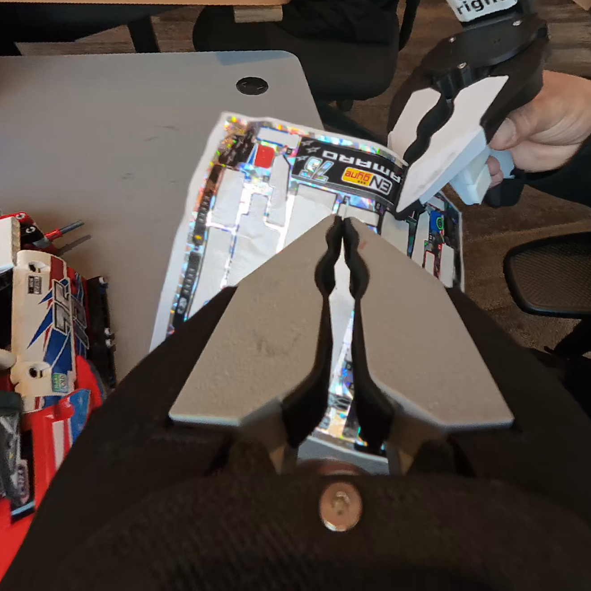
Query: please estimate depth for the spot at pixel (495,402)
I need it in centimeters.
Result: 6.6 centimeters
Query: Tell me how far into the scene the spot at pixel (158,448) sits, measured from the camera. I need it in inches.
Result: 2.7 inches
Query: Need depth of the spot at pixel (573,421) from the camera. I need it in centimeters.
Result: 6.1 centimeters
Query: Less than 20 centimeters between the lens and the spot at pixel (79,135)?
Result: no
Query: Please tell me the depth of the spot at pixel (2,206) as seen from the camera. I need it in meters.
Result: 0.306 meters
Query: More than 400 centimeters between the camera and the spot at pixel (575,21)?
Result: no
